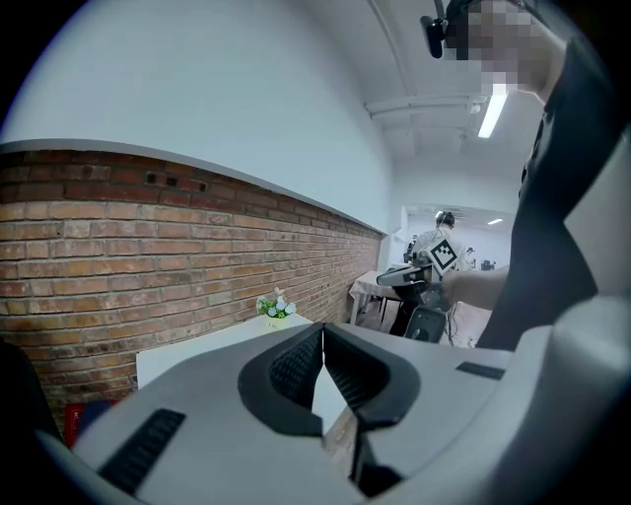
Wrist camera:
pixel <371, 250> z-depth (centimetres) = 245.2
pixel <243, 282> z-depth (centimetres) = 68.1
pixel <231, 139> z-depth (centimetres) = 40.5
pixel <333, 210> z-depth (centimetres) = 109.6
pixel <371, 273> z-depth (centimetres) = 220.3
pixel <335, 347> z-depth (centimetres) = 9.0
